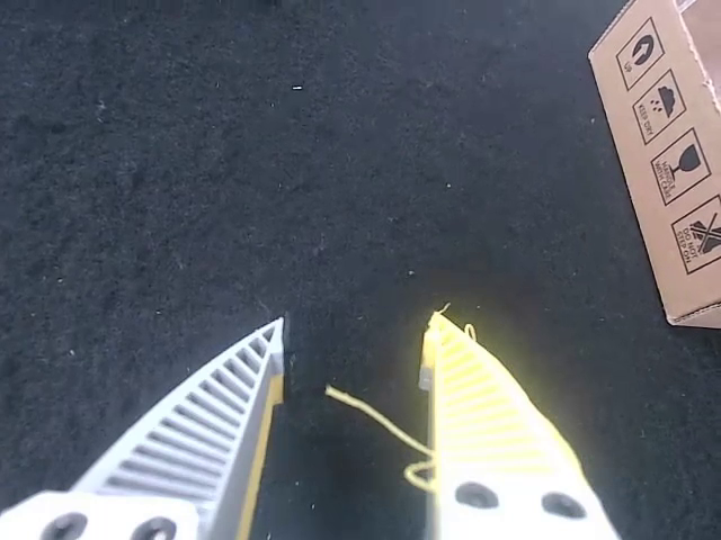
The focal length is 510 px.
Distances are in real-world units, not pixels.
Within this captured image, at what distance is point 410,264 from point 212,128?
0.102 meters

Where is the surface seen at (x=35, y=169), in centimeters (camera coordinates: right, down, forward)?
(-11.6, -3.5, 19.0)

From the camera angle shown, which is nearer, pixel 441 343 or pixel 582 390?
pixel 441 343

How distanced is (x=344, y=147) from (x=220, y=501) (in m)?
0.174

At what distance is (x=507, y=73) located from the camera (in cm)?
28.0

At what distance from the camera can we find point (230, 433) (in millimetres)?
93

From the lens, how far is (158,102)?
0.714 feet

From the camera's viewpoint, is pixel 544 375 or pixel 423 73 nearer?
pixel 544 375

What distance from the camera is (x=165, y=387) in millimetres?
166

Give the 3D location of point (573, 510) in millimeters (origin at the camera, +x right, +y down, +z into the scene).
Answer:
(33, 36, 76)

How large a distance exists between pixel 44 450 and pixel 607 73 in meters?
0.298

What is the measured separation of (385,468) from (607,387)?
96mm

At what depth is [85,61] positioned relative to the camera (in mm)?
219

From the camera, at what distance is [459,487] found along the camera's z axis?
7.8 cm

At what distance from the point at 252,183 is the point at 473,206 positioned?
0.097 metres

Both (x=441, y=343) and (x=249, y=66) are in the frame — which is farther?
(x=249, y=66)

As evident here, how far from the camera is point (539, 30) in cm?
30.5

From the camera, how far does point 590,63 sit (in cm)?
29.6

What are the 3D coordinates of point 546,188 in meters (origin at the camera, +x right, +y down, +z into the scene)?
(0.094, -0.035, 0.243)

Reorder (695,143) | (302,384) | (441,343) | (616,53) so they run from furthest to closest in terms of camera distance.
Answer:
(616,53) > (695,143) > (302,384) > (441,343)

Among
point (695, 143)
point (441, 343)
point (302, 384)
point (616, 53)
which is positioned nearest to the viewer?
point (441, 343)

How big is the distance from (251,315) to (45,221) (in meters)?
0.080

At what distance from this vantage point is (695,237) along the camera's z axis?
0.688ft
